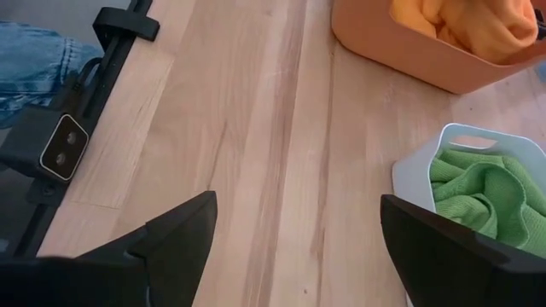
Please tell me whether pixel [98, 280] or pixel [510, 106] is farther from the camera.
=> Pixel [510, 106]
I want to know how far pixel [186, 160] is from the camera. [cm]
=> 25.9 cm
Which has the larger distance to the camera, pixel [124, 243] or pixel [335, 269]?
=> Pixel [335, 269]
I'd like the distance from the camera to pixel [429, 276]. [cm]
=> 7.7 cm
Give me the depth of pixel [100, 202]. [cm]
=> 22.6 cm
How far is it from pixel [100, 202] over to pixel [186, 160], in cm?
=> 7.7 cm
